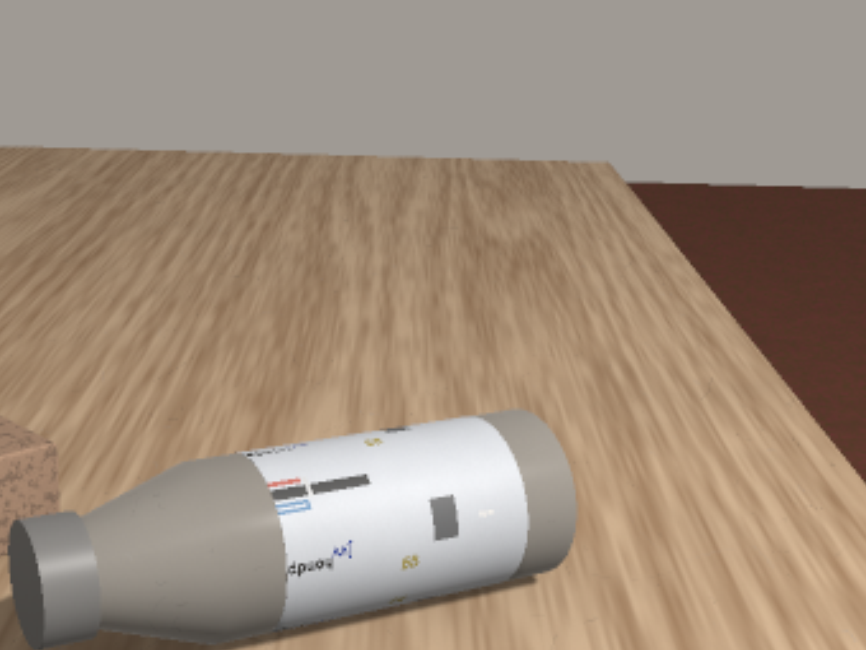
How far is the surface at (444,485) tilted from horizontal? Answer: 50 deg
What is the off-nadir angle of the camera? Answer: 74 deg
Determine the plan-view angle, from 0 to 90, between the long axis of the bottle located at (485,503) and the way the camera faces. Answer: 59 deg
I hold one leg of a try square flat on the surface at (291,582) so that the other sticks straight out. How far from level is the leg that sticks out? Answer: 3 deg
